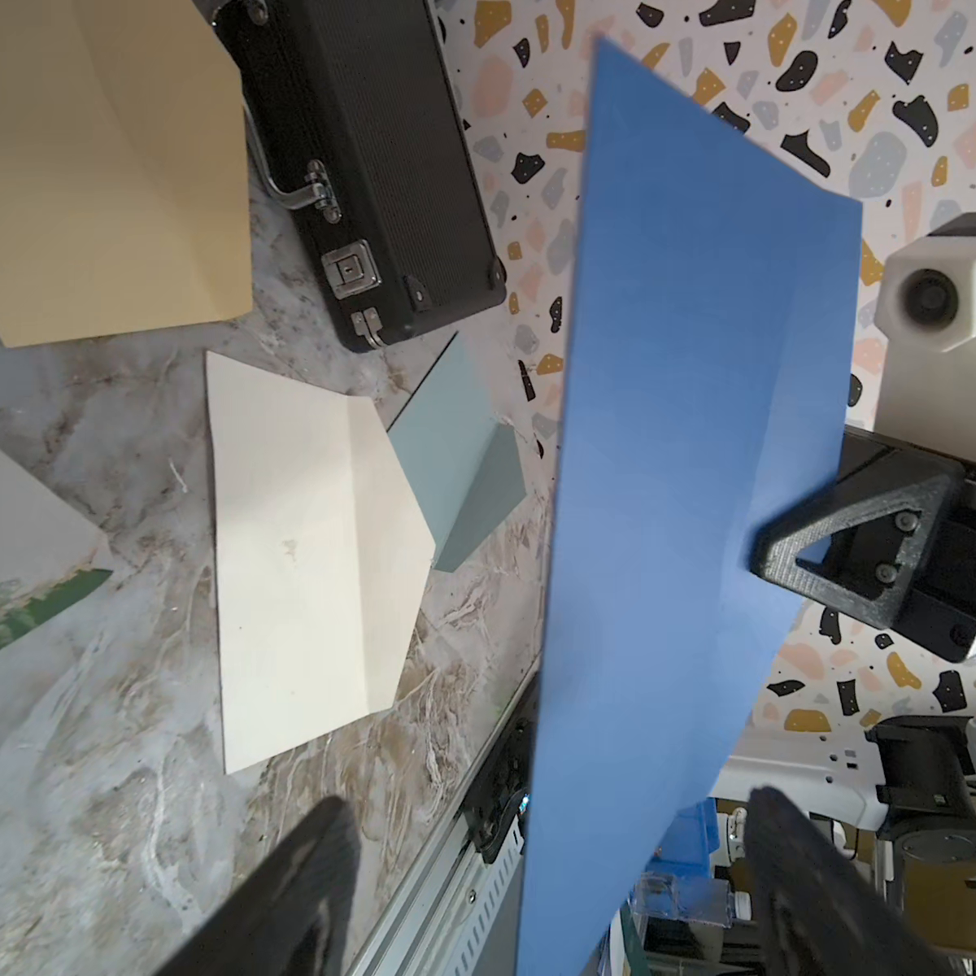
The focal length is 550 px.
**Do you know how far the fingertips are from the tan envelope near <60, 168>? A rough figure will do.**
Distance is 34 centimeters.

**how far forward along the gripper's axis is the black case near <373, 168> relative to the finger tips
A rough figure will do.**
36 centimeters from the fingertips.

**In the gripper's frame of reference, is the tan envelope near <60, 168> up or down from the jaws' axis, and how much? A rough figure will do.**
Go 11 centimeters up.

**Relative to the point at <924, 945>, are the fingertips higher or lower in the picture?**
The fingertips are higher in the picture.

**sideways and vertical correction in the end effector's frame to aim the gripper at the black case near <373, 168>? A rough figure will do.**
It's 12 centimeters to the left and 11 centimeters up.

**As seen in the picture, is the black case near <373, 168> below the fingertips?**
No.

